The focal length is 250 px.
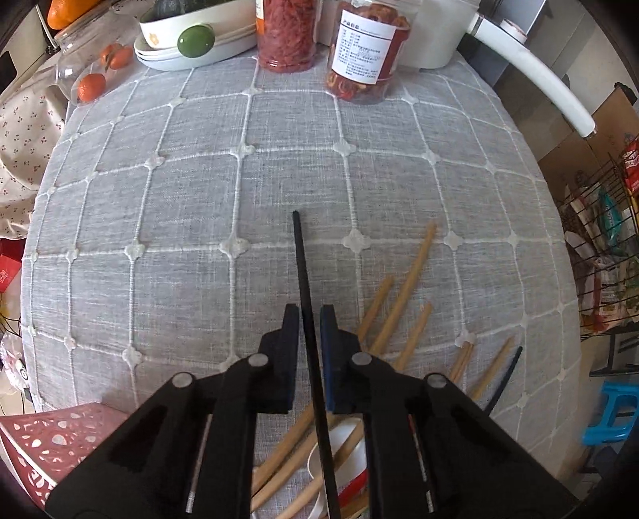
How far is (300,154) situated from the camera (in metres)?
0.159

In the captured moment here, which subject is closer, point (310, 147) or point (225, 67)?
point (310, 147)

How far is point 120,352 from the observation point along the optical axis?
11.4cm

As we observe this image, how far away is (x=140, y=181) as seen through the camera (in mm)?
146

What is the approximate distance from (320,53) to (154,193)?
0.694ft

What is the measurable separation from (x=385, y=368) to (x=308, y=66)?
247 mm

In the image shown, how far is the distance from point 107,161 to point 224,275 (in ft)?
0.514

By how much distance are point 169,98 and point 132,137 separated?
0.172ft

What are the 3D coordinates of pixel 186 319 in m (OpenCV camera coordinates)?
(-0.070, 0.039, 0.125)

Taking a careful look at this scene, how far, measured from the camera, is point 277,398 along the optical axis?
68mm

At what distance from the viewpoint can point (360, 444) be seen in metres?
0.106

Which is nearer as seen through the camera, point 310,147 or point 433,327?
point 433,327

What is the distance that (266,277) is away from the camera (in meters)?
0.135

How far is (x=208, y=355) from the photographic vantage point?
120 millimetres

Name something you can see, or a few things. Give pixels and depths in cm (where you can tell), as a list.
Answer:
- pink basket [44,443]
- white spoon [337,436]: 10.5 cm
- black chopstick [300,260]: 13.2 cm

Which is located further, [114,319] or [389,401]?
[114,319]

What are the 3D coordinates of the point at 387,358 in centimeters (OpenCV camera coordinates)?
(4.5, 6.1, 12.5)

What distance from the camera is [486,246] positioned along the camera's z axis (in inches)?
5.87
